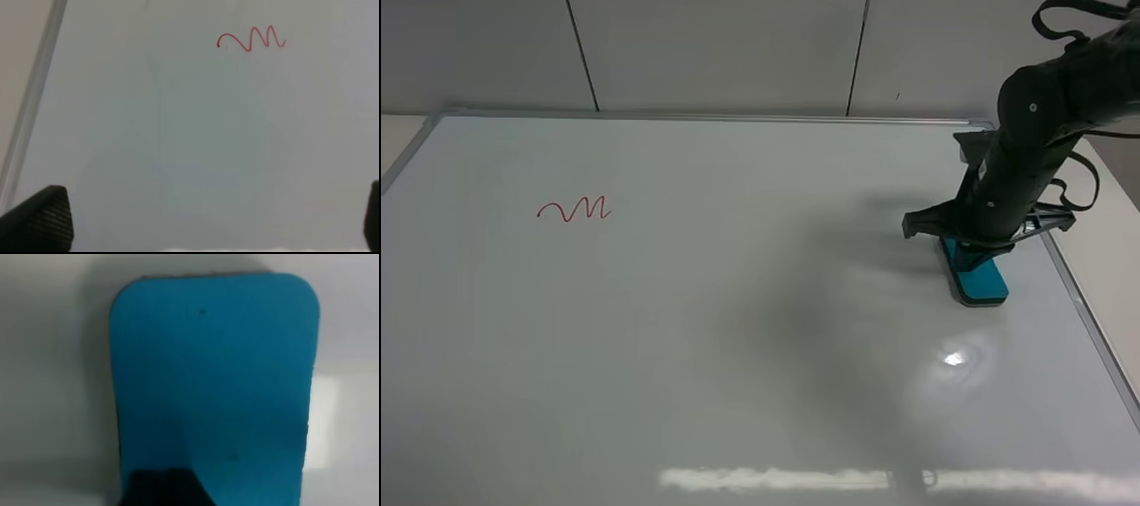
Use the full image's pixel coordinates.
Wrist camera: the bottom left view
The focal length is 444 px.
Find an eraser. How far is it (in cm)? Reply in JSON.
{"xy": [218, 372], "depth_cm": 10.9}
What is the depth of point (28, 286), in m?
0.11
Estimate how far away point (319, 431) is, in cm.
12.5
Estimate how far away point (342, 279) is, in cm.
11.4
